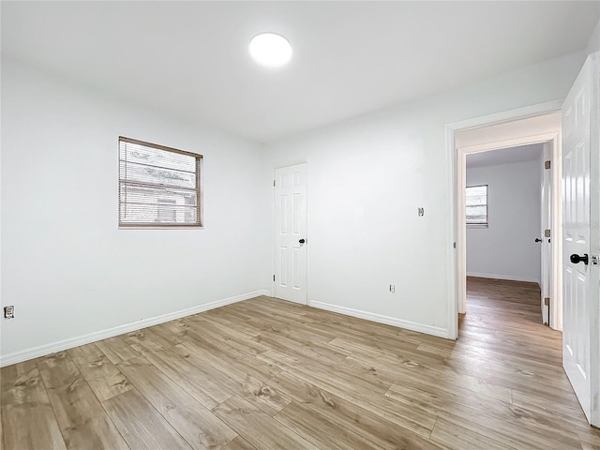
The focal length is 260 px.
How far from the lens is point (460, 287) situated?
3.65m

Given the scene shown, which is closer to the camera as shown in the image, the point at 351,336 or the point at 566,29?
the point at 566,29

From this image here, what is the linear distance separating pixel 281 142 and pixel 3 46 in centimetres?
307

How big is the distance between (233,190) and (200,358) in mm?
2515

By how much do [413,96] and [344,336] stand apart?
2.75 meters

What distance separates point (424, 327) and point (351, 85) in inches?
107

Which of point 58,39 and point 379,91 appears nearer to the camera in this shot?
point 58,39

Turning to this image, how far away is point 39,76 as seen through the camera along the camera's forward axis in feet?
8.05

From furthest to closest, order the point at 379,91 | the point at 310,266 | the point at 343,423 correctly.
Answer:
the point at 310,266 > the point at 379,91 > the point at 343,423

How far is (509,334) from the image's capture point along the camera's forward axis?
2885mm

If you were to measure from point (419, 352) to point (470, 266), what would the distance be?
5.11 m

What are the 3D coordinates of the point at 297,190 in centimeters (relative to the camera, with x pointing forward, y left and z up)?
(417, 4, 54)

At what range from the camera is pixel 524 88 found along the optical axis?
240 cm

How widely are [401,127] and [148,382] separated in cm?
353

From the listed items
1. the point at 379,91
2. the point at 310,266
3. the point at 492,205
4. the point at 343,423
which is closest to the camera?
the point at 343,423

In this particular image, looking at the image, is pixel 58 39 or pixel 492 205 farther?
pixel 492 205

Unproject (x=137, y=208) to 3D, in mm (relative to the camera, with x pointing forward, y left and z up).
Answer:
(3174, 1963, 198)

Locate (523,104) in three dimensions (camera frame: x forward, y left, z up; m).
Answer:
(2.40, -2.04, 1.10)

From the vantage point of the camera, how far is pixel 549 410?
5.50 feet

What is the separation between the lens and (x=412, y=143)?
305cm

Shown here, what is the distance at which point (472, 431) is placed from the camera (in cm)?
151

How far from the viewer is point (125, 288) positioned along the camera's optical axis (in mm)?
2990

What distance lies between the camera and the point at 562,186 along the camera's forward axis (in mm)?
2158
